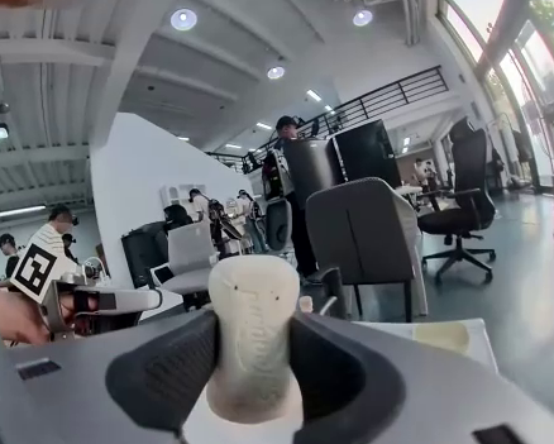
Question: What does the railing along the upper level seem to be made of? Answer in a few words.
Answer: Dark-painted metal

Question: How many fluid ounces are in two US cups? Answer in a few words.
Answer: 16 fluid ounces

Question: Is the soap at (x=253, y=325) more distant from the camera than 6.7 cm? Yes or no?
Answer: yes

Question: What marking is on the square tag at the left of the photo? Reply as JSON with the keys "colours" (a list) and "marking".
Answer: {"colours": ["black", "white"], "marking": "blocky fiducial-style pattern"}

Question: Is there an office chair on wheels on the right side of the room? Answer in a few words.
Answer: Yes, there is.

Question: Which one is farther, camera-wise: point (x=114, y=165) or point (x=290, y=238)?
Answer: point (x=114, y=165)

